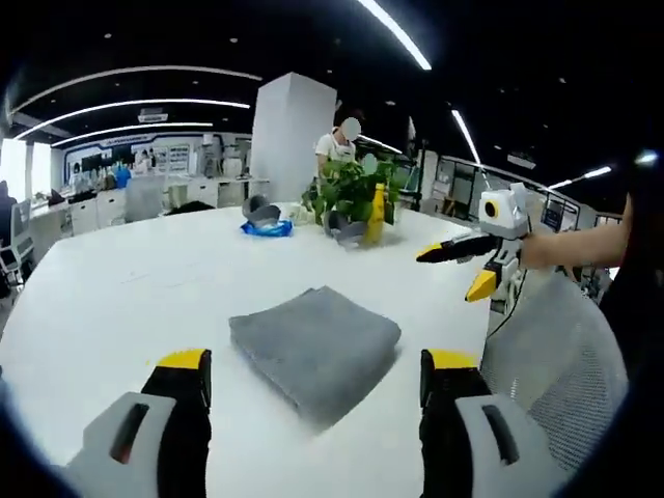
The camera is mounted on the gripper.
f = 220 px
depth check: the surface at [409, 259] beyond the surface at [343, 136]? No.
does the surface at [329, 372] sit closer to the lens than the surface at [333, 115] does Yes.
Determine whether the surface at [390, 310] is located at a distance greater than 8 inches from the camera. Yes.
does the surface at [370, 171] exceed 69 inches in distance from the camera No.
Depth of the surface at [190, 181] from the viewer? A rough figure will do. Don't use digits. Eighty-nine inches.
